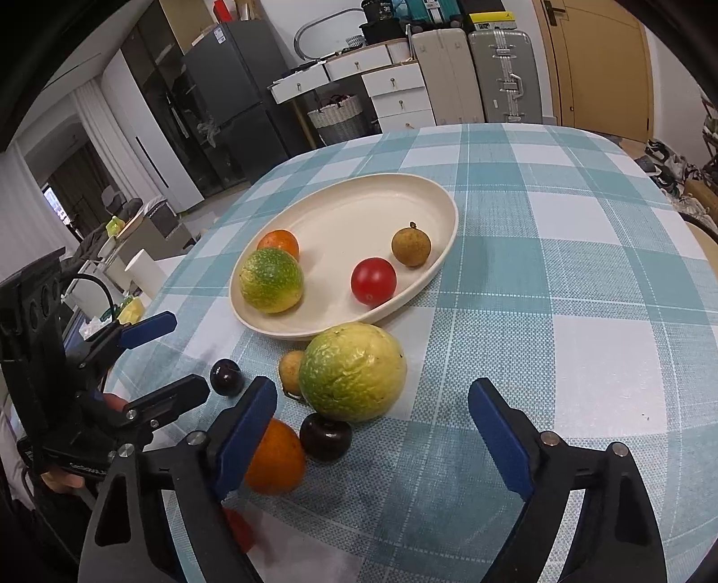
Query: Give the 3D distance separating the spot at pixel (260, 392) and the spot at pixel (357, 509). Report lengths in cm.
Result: 8.1
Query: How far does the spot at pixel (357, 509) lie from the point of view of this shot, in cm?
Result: 11.3
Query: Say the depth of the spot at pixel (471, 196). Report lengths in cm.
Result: 25.4
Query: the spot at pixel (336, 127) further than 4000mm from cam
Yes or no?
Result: no
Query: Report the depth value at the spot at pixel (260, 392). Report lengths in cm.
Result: 9.7
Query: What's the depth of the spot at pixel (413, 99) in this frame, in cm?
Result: 136.6
